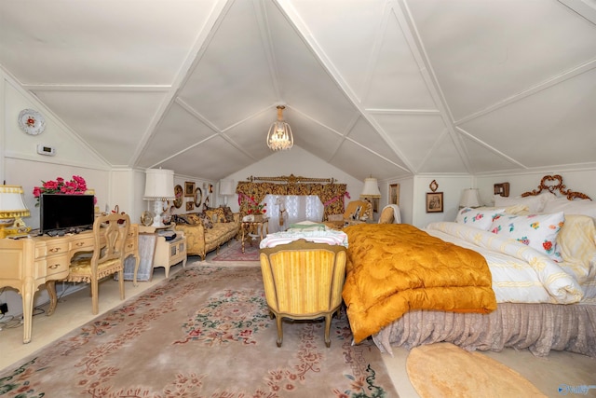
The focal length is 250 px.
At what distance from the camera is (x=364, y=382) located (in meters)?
1.74

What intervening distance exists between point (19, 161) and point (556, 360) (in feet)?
17.1

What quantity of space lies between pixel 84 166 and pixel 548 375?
5258 millimetres

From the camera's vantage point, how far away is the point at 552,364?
76.9 inches

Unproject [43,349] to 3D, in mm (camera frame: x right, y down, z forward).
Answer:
(-2064, 1215, 2051)

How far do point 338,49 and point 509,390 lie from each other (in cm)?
330

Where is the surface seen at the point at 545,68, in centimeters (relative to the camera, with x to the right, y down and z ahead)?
(212, -112, 217)

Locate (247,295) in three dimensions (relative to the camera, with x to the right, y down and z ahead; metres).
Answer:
(-0.64, 1.23, 3.21)

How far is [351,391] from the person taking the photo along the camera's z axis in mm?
1660

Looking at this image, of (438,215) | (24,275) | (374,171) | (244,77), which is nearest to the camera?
(24,275)

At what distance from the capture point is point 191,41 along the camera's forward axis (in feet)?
8.28

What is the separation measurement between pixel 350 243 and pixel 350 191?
16.1 ft

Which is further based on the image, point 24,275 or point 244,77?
point 244,77

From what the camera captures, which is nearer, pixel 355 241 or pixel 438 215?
pixel 355 241

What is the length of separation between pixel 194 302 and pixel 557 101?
4.32m

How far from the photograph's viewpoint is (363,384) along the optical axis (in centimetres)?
172

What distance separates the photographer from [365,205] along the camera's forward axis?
20.3 feet

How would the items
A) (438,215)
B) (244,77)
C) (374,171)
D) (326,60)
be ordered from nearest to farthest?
(326,60) < (244,77) < (438,215) < (374,171)

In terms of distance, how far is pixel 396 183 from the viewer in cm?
590

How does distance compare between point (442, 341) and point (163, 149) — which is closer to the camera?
point (442, 341)

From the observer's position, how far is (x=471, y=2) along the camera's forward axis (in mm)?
1930

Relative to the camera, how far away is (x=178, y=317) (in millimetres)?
2637

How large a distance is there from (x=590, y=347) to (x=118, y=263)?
181 inches
